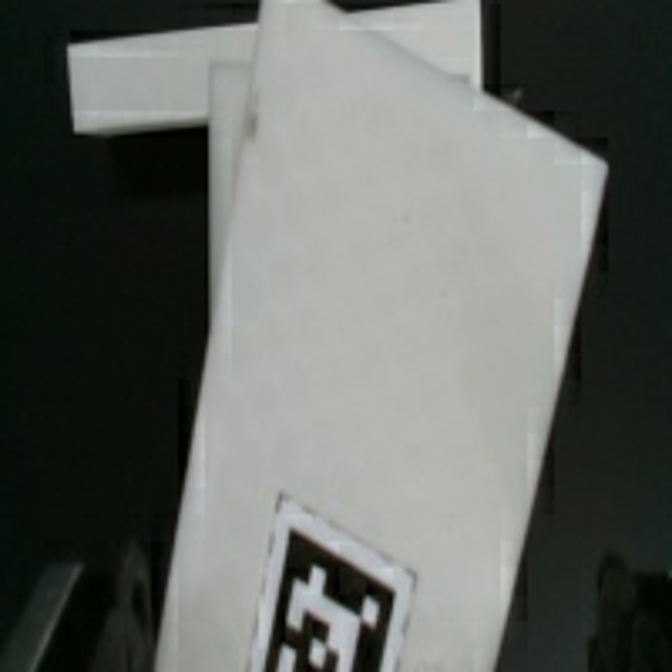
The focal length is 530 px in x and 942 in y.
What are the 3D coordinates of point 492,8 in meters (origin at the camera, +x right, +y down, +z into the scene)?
(0.071, -0.084, 0.240)

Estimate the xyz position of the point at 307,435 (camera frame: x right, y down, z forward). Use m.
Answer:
(-0.005, 0.010, 0.091)

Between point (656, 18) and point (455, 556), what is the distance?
21.7cm

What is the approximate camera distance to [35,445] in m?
0.27

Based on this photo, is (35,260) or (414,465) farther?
(35,260)

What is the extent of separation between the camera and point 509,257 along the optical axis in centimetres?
8.4

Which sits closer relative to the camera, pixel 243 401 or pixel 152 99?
pixel 243 401

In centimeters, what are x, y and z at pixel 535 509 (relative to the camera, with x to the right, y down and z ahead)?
(9.9, 4.8, 26.2)

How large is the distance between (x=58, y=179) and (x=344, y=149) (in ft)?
0.73

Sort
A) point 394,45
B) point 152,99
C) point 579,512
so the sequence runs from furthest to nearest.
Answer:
point 579,512
point 152,99
point 394,45

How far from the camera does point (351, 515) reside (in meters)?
0.09

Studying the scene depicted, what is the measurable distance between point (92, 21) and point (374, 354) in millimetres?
219

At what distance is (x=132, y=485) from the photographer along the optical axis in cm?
27.2

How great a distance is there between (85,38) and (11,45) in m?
0.04

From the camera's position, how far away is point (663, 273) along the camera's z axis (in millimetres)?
248

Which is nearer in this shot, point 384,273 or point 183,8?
point 384,273

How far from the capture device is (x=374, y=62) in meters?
0.08

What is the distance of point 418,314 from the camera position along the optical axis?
0.284 feet

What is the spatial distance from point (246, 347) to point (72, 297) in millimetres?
208

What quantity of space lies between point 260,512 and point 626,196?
0.22 metres

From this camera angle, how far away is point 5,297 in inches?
10.45

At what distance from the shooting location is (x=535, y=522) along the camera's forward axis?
0.862 feet

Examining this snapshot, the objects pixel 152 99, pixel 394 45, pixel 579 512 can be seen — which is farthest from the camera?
pixel 579 512
